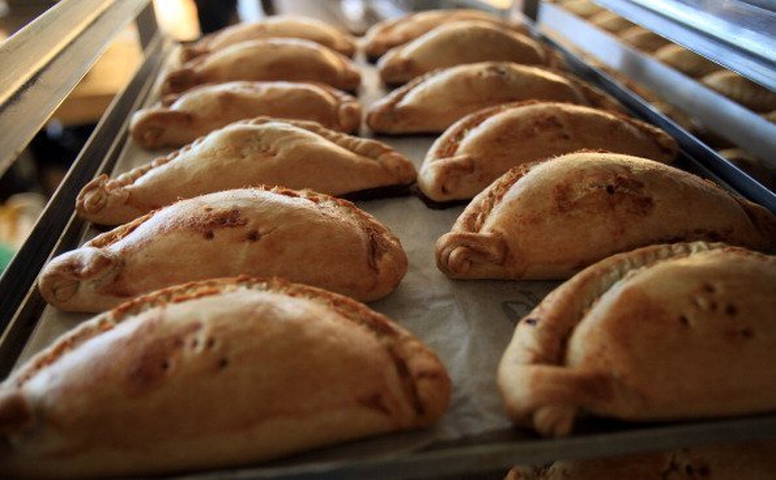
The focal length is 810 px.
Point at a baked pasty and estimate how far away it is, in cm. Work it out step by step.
Position in the image: (231, 250)
Edges: (43, 268), (393, 237)
Span in pixels = sqrt((393 - 43)^2 + (268 - 237)^2) = 351 px
Actual span ≈ 19.0 cm
Distance = focal length * actual span / span in pixels = 810 * 19.0 / 351 = 43.8 cm
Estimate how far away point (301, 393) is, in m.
0.355
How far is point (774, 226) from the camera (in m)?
0.475
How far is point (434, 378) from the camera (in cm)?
37.2
